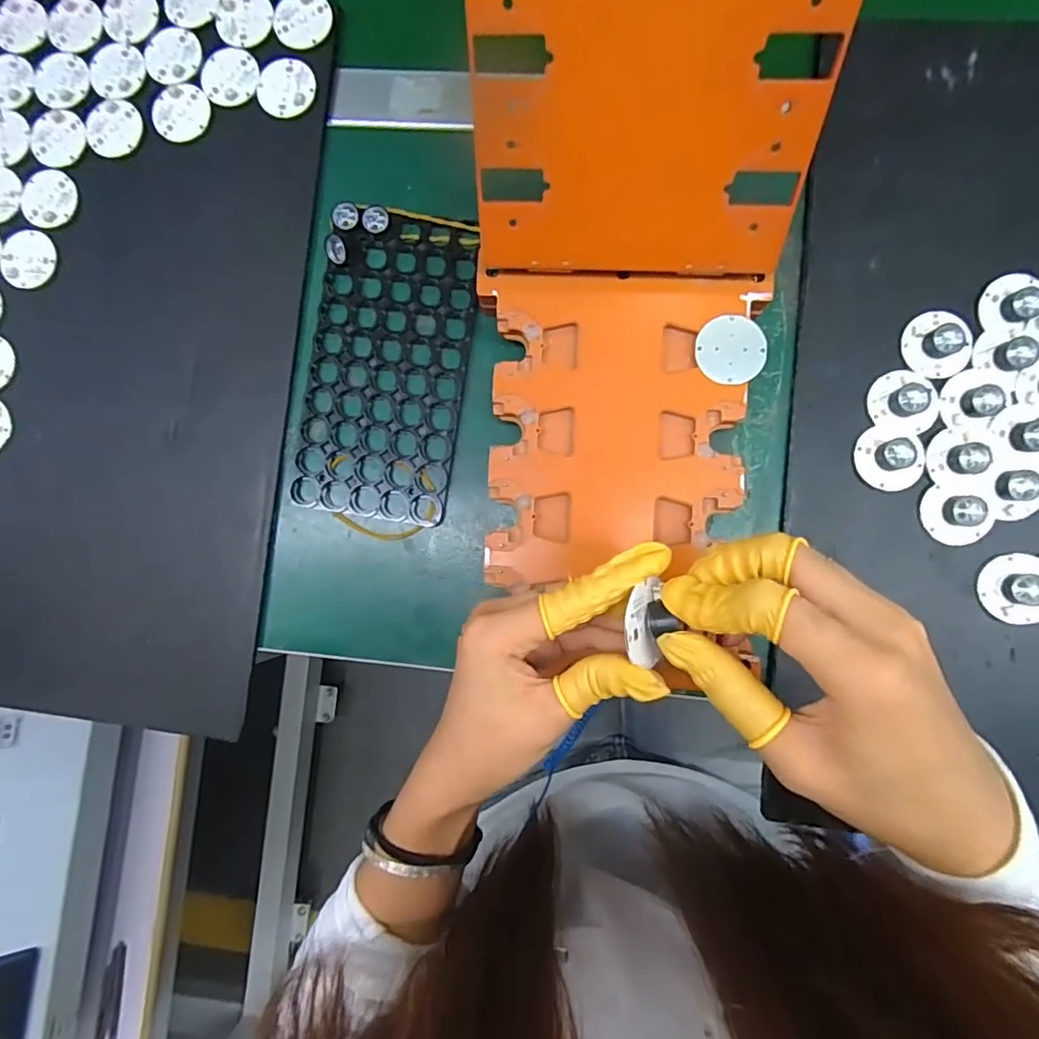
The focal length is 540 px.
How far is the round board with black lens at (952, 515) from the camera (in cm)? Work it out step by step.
Edge pixels: (919, 515), (996, 515)
Actual size ≈ 4.5 cm
Size in pixels = 996 − 919 = 77 px
Depth = focal length × actual size / size in pixels = 540 × 4.5 / 77 = 31.6 cm
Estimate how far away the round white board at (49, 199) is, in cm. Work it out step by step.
Edge pixels: (50, 169), (50, 229)
Actual size ≈ 4.1 cm
Size in pixels = 229 − 169 = 60 px
Depth = focal length × actual size / size in pixels = 540 × 4.1 / 60 = 36.9 cm
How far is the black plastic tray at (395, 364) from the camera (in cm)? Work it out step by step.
Edge pixels: (405, 211), (361, 519)
Actual size ≈ 19.8 cm
Size in pixels = √((405 − 361)² + (519 − 211)²) = 311 px
Depth = focal length × actual size / size in pixels = 540 × 19.8 / 311 = 34.4 cm
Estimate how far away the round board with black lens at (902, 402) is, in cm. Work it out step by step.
Edge pixels: (866, 401), (939, 401)
Actual size ≈ 4.3 cm
Size in pixels = 939 − 866 = 73 px
Depth = focal length × actual size / size in pixels = 540 × 4.3 / 73 = 31.8 cm
